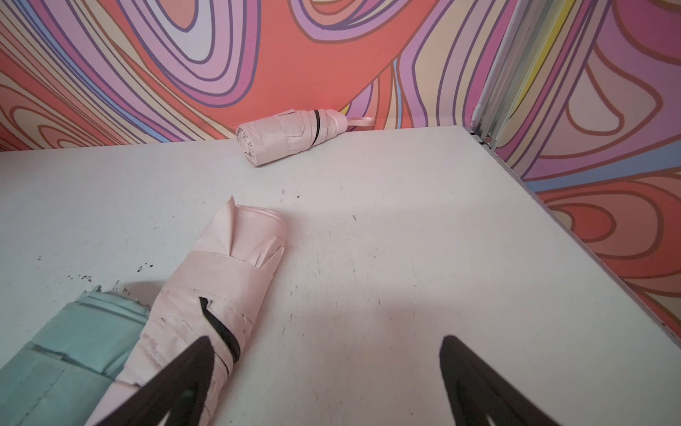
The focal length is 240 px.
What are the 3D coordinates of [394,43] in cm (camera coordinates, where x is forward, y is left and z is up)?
(34.9, -9.7, 23.1)

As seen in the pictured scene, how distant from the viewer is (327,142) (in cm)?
36.8

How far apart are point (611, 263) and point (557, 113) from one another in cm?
16.7

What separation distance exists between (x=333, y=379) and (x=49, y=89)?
1.818 ft

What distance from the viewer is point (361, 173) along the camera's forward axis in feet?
1.027

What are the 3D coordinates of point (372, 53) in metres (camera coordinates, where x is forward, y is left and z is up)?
(0.357, -0.066, 0.221)

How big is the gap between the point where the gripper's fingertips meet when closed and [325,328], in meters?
0.089

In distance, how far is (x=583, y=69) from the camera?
10.21 inches

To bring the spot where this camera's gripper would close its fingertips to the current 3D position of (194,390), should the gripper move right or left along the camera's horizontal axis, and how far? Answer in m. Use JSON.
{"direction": "left", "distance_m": 0.047}

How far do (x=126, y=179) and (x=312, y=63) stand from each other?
30.2 centimetres

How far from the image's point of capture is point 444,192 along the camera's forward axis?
281 mm

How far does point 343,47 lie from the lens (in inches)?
13.79

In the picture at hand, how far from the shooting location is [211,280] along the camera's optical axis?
163 mm

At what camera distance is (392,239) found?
235 mm

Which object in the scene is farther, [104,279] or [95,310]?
[104,279]

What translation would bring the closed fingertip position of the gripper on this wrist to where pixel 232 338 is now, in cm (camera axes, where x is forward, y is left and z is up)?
(5.4, 6.1, -2.3)

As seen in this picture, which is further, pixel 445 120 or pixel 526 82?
pixel 445 120

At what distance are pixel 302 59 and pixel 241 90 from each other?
10.7 cm

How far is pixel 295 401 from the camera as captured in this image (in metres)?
0.149

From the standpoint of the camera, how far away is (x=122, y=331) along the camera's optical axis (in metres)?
0.151

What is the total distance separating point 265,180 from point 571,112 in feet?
1.211

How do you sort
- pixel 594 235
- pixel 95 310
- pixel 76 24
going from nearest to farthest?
1. pixel 95 310
2. pixel 594 235
3. pixel 76 24

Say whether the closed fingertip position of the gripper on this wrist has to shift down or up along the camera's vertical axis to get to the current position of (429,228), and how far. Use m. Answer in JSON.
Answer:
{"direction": "up", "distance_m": 0.035}

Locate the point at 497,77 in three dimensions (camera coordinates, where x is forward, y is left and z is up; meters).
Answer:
(0.366, -0.260, 0.193)

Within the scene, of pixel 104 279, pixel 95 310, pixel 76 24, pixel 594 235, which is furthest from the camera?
pixel 76 24

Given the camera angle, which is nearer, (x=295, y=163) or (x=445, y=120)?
(x=295, y=163)

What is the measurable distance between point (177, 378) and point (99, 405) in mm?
104
